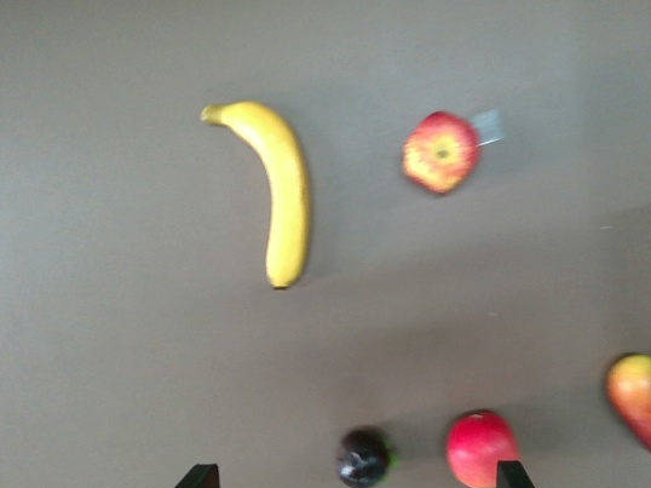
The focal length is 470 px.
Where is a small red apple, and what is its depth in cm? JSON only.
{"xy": [479, 441], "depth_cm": 48.3}
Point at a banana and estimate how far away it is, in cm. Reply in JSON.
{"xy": [251, 120], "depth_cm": 44.4}
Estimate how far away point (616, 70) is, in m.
0.448
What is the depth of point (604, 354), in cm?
51.6
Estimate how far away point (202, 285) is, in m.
0.509
